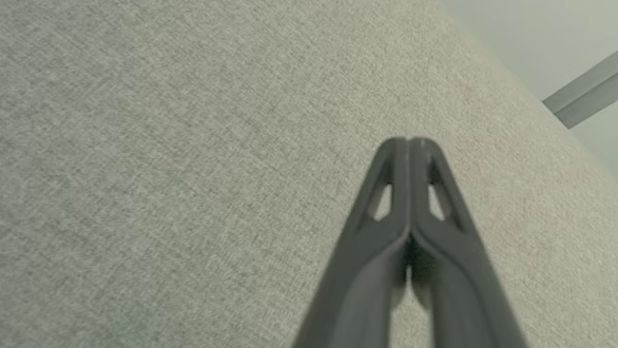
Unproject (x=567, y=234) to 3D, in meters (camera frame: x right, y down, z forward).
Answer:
(0.170, 0.041, 0.319)

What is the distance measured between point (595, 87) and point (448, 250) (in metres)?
0.773

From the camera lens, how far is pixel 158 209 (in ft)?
0.584

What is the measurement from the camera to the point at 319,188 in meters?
0.218

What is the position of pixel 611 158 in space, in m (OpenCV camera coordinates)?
(0.497, -0.023, 0.781)

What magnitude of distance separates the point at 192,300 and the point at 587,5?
68.5cm

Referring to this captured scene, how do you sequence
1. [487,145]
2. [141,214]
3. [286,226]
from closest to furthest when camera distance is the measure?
[141,214], [286,226], [487,145]

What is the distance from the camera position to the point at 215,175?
0.195m

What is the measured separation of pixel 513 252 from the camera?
274 mm

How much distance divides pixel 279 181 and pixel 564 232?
21.3 centimetres

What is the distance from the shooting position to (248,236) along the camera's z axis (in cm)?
19.1

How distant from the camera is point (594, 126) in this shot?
75.7 cm

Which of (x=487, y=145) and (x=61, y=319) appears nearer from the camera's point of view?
(x=61, y=319)

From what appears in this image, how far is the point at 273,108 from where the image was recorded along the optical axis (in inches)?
8.87

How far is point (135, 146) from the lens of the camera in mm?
183

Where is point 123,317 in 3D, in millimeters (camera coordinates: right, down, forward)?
(-52, 41, 160)

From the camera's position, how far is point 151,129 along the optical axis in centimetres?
18.9

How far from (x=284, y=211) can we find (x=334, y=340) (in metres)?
0.139

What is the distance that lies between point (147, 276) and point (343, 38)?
0.557ft

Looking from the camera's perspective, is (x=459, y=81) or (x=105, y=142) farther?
(x=459, y=81)

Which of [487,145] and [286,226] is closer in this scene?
[286,226]

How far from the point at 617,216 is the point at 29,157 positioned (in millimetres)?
415

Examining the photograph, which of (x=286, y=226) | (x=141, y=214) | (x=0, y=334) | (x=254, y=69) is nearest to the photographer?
(x=0, y=334)
